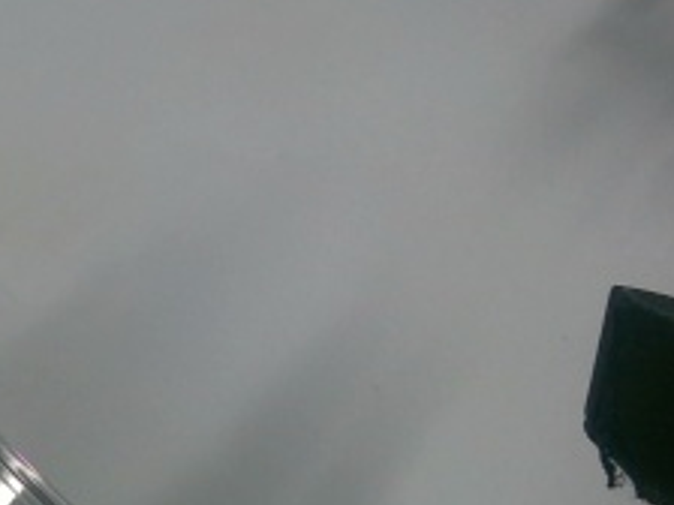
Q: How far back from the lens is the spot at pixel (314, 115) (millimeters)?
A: It's about 287 mm away.
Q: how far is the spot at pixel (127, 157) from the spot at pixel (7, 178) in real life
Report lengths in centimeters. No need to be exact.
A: Around 5 cm, point to point.
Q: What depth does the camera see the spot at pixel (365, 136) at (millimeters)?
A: The spot at pixel (365, 136) sits about 285 mm away.
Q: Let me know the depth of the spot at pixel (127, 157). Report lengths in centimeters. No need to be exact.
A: Around 25 cm.
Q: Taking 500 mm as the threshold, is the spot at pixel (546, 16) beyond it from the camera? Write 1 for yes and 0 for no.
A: 0
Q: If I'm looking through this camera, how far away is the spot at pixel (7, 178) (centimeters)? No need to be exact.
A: It's 24 cm away.
